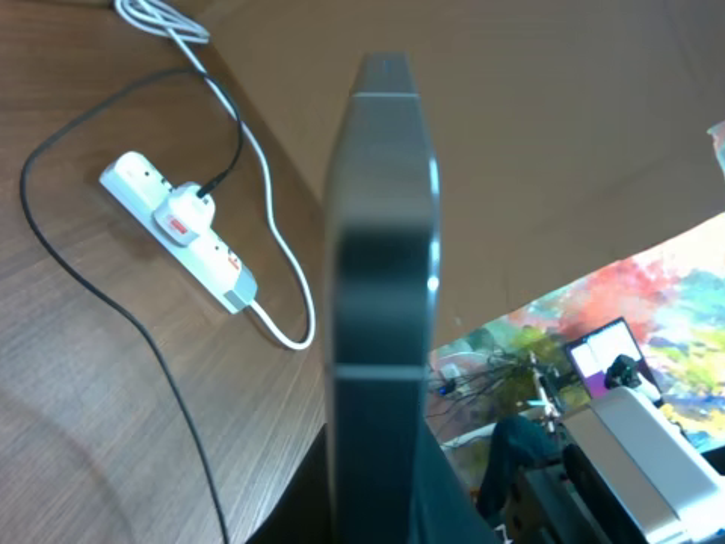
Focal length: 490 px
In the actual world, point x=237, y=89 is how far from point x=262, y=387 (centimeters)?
~55.3cm.
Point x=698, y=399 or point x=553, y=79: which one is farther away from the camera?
Point x=698, y=399.
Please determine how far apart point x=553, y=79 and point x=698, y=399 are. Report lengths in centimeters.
~242.0cm.
